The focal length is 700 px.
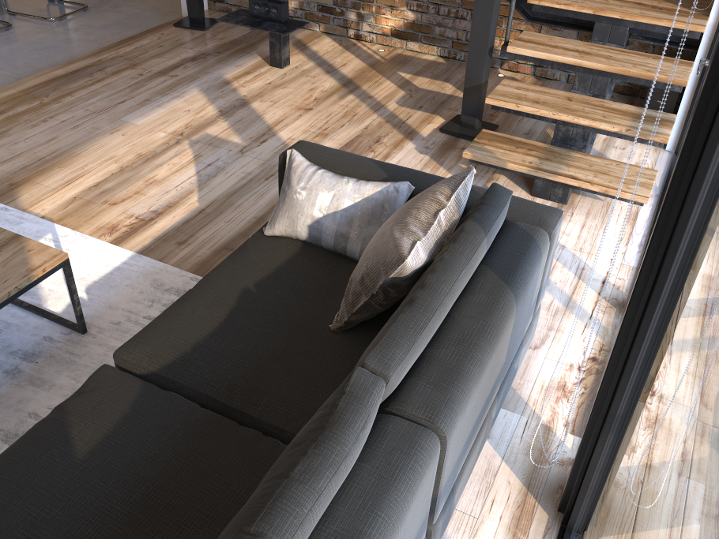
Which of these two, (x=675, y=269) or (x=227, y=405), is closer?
(x=675, y=269)

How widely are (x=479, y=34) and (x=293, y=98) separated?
124 cm

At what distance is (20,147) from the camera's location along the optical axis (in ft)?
12.0

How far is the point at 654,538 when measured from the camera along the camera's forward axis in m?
0.54

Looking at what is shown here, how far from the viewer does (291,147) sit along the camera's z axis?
251 centimetres

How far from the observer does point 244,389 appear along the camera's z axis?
186cm

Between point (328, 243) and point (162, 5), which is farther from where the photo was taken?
point (162, 5)

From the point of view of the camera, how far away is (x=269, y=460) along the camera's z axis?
168 centimetres

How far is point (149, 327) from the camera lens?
2.06 metres

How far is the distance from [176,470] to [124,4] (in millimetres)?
5847

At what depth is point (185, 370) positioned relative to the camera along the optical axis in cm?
191

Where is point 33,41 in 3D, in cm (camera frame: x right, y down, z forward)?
(-257, -180, 553)

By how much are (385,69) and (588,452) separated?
353 cm

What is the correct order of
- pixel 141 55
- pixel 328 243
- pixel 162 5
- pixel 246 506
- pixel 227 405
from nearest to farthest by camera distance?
1. pixel 246 506
2. pixel 227 405
3. pixel 328 243
4. pixel 141 55
5. pixel 162 5

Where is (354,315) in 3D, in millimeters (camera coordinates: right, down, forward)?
(-15, 132, 2014)

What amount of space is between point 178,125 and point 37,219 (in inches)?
43.4

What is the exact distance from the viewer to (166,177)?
3.47 metres

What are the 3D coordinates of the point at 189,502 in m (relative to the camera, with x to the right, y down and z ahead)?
(-0.38, 0.52, 1.56)

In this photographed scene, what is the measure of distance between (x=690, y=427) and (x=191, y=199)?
9.83 ft

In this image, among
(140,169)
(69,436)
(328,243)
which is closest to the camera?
(69,436)

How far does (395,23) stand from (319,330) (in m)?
3.59

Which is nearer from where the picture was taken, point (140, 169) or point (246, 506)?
point (246, 506)

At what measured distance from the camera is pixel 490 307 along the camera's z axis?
182 cm
